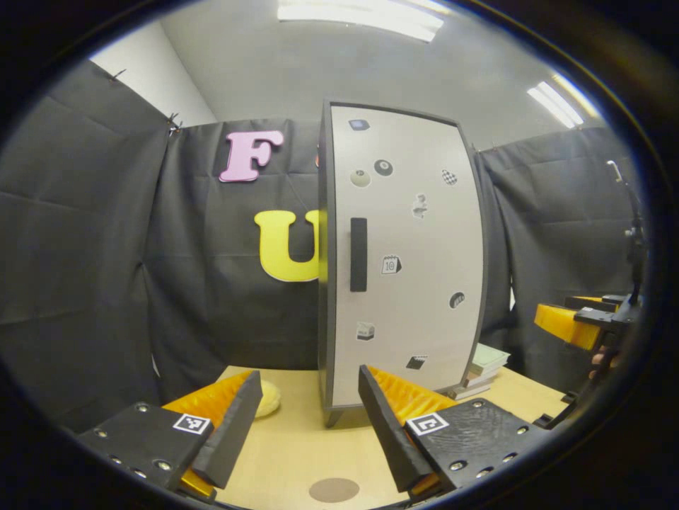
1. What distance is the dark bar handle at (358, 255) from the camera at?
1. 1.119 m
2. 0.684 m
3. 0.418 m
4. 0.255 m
3. 0.418 m
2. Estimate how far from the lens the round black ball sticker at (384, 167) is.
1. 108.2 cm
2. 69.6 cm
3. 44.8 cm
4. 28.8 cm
3. 44.8 cm
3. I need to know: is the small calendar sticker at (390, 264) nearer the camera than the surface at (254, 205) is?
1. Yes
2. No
1. Yes
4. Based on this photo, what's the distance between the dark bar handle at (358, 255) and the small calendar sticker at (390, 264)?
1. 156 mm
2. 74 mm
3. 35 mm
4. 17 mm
2. 74 mm
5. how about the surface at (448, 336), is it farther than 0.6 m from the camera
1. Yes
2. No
2. No
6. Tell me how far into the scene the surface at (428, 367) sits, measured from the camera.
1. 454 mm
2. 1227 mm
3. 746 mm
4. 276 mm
1. 454 mm
